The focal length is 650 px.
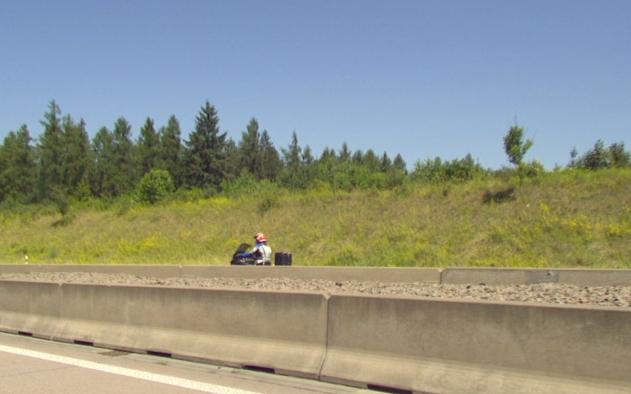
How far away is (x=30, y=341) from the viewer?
11.3 metres

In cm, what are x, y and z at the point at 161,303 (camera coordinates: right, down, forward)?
(-231, 156, 959)

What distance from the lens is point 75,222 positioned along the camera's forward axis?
212ft

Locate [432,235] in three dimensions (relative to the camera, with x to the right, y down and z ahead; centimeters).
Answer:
(618, 200, 3494)

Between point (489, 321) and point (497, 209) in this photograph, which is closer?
point (489, 321)

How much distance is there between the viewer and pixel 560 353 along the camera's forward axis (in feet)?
19.6

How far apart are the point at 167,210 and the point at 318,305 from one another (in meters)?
50.3

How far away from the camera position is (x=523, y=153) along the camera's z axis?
34.9 metres

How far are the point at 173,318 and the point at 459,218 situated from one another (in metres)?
28.3

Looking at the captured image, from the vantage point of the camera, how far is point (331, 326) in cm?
765

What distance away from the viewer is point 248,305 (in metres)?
8.53

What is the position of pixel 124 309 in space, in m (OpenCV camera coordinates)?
(-3.05, 1.75, 10.11)

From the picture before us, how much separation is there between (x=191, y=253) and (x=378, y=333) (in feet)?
128

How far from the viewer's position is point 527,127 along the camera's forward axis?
1357 inches

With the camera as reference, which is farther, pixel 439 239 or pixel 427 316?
pixel 439 239

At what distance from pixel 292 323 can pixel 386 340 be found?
144cm

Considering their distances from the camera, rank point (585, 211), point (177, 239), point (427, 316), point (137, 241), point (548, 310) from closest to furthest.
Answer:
point (548, 310) → point (427, 316) → point (585, 211) → point (177, 239) → point (137, 241)

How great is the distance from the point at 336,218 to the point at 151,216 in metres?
21.9

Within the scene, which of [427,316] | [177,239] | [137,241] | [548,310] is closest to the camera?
[548,310]

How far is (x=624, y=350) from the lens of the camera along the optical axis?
5621 millimetres

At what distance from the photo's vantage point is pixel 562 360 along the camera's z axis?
595cm

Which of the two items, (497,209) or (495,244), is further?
(497,209)

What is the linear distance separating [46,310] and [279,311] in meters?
5.70
